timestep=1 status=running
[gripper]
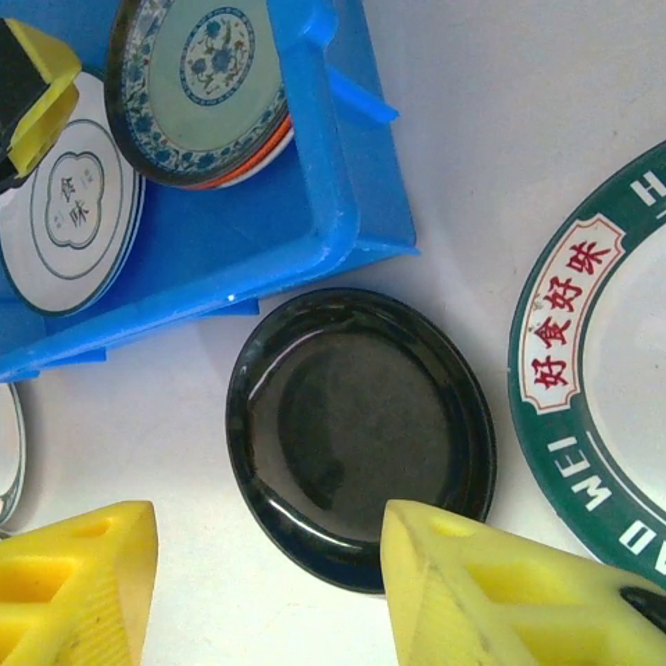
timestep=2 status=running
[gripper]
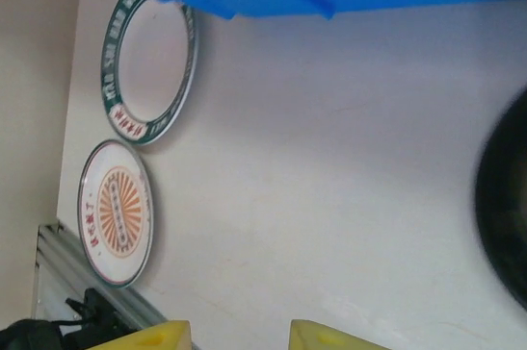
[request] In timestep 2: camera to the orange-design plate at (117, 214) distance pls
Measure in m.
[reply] Around 0.470 metres.
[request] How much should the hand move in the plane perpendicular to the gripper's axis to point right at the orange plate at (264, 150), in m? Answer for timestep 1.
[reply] Needs 0.002 metres to the left and 0.031 metres up to point at the orange plate at (264, 150).
